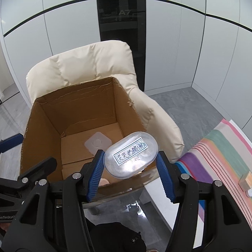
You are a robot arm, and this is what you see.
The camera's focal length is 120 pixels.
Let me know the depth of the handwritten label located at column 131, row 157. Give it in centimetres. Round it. About 11 cm
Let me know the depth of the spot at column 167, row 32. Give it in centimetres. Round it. About 78 cm
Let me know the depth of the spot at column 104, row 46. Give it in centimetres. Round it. About 45 cm
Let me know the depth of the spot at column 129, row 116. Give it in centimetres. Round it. About 31 cm
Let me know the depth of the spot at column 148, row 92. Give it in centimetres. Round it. About 127 cm
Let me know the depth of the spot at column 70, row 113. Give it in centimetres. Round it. About 41 cm
